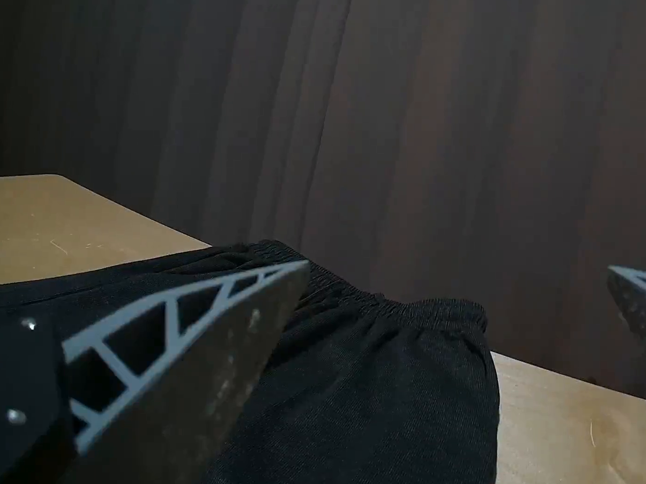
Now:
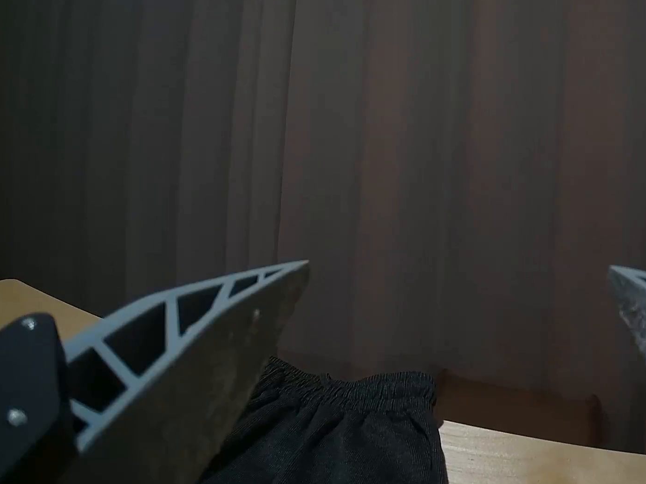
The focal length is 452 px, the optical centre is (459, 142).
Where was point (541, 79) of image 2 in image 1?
[592, 63]
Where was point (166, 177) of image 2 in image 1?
[208, 107]
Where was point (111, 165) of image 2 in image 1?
[153, 88]
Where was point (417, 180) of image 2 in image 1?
[455, 143]
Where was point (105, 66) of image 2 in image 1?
out of view
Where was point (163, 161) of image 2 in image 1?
[207, 90]
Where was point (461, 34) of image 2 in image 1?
[520, 8]
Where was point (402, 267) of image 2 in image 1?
[428, 224]
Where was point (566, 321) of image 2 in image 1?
[579, 300]
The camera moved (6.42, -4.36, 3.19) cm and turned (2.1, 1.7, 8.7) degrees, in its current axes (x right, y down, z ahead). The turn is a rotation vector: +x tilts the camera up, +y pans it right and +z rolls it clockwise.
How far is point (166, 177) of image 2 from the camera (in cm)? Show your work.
Same point in image 1: (208, 107)
Lens distortion: too large to triangulate
Depth ≈ 126.8 cm
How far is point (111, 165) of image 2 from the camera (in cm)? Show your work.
Same point in image 1: (153, 88)
Lens distortion: too large to triangulate
Depth ≈ 133.0 cm
